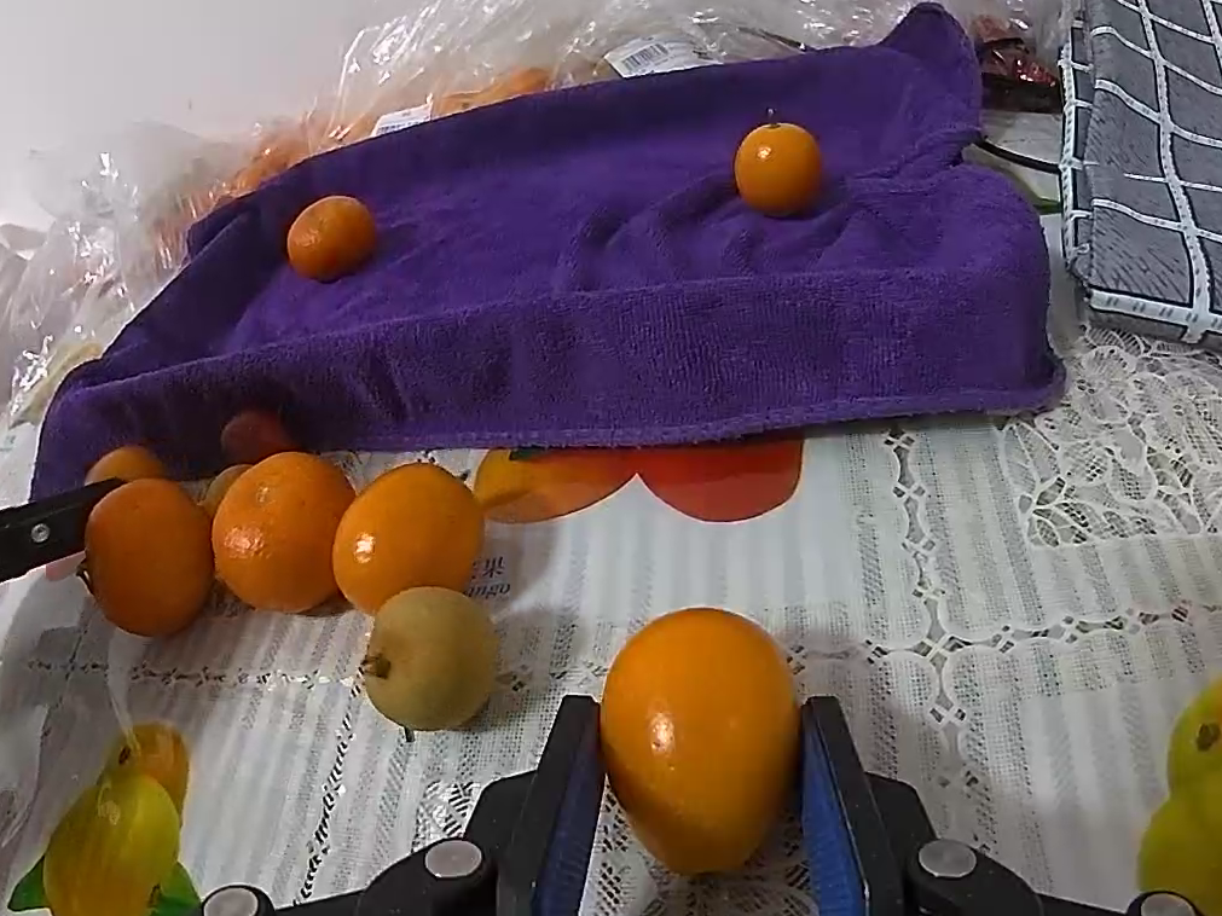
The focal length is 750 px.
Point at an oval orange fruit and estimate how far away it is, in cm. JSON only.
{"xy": [700, 702], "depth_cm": 10.3}
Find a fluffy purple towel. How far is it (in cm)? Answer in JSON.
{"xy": [607, 218], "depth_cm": 26.0}
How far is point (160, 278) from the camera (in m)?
0.355
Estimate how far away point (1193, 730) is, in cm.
11.2
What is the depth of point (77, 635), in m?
0.179
